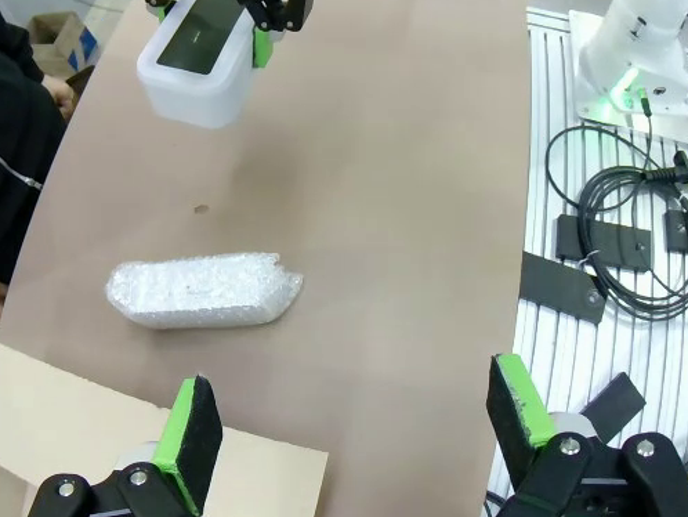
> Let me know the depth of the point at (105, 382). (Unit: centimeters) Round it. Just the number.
50
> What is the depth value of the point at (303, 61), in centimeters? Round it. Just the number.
60
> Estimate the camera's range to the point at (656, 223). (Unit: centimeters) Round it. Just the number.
65
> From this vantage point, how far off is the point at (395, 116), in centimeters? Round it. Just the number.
57
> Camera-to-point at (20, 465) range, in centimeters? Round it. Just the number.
37
